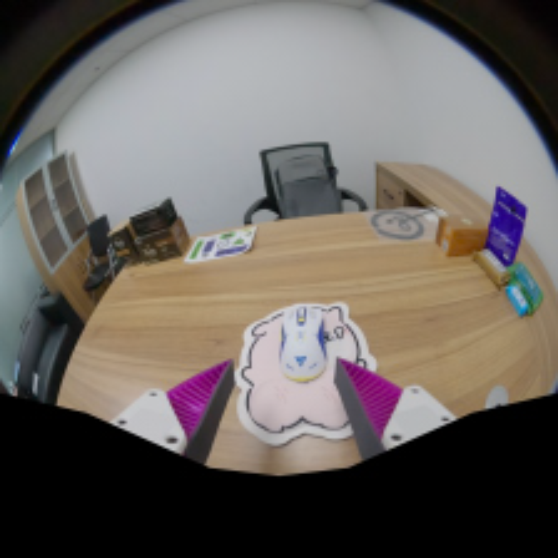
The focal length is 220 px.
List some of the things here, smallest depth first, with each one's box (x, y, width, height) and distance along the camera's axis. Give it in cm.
pink mouse pad: [234, 301, 142, 145], 23.6 cm
white computer mouse: [279, 306, 47, 75], 26.7 cm
brown cardboard box: [110, 219, 32, 45], 56.5 cm
brown cardboard box: [135, 217, 54, 47], 57.6 cm
wooden drawer cabinet: [376, 164, 52, 45], 101.5 cm
black mesh office chair: [244, 142, 125, 82], 109.1 cm
black mesh office chair: [82, 214, 43, 85], 165.5 cm

